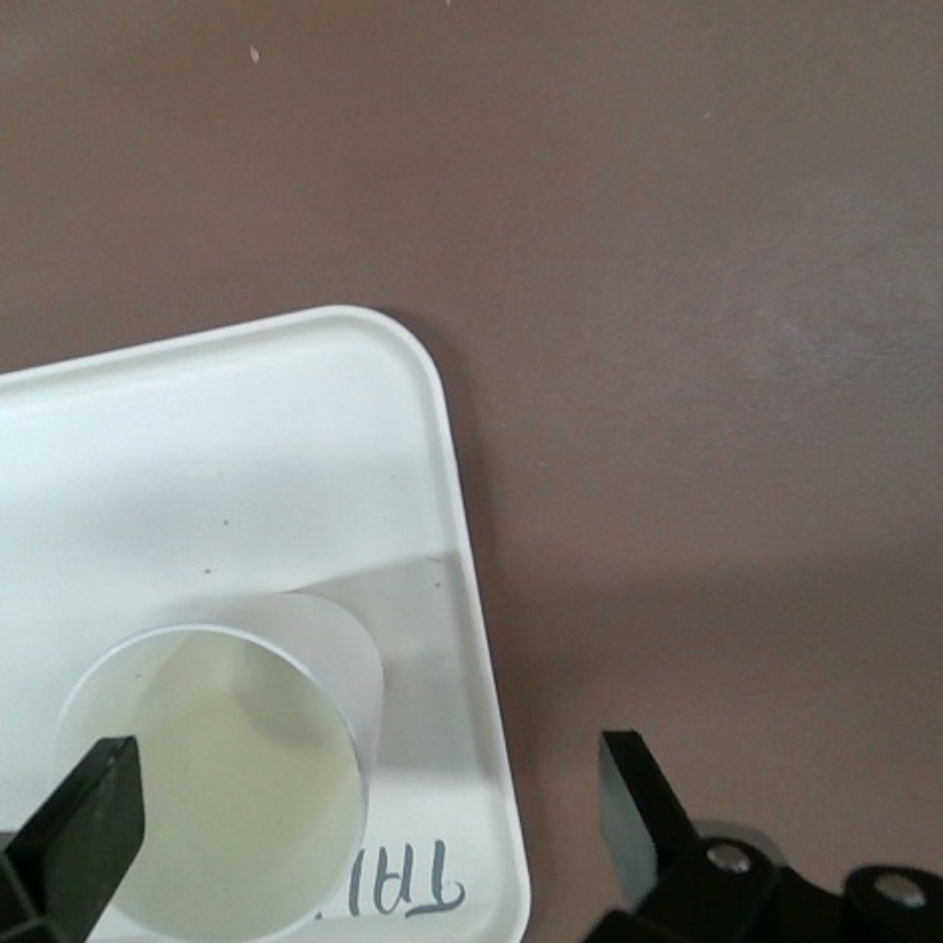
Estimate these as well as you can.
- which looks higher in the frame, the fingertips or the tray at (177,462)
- The tray at (177,462) is higher in the frame.
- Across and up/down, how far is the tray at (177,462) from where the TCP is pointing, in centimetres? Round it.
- It needs 7 centimetres left and 5 centimetres up.
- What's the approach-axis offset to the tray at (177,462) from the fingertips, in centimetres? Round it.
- Something like 10 centimetres.
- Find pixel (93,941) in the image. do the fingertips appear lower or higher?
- The fingertips are higher in the image.
